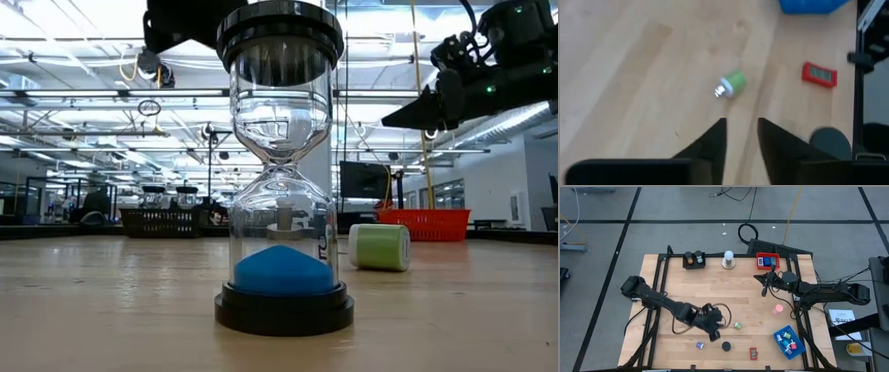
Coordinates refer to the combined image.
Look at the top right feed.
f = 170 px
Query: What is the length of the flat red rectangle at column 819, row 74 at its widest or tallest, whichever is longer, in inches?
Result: I'd say 2.6 inches.
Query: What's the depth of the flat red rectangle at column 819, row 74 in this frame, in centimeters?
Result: 30.5 centimeters or so.
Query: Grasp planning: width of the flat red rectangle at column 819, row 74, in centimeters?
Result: About 3.3 centimeters, judging by the image.
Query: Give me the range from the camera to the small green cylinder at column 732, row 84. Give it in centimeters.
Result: Depth: 25.5 centimeters.
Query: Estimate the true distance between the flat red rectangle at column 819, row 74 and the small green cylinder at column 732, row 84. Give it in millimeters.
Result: It's about 172 millimeters.
